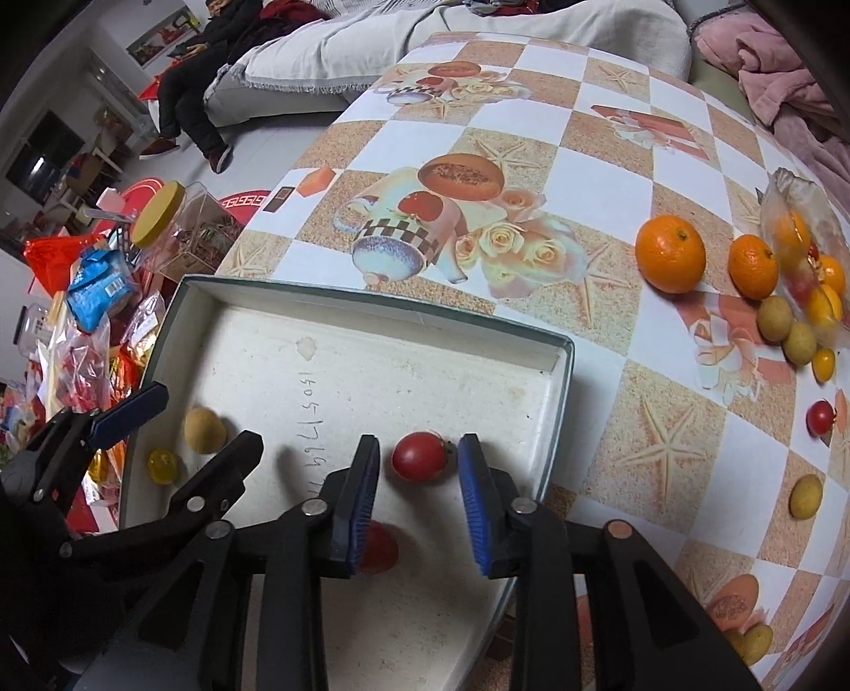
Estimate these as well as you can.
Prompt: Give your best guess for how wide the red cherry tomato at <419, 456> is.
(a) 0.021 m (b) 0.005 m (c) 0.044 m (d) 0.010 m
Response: a

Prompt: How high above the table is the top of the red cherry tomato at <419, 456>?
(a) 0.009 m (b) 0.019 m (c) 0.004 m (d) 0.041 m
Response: b

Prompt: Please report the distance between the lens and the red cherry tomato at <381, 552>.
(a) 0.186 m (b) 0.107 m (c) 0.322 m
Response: b

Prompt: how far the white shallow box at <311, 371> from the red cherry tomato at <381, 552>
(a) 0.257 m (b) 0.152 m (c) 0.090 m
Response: c

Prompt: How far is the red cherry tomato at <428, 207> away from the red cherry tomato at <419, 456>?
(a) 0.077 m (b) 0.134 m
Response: b

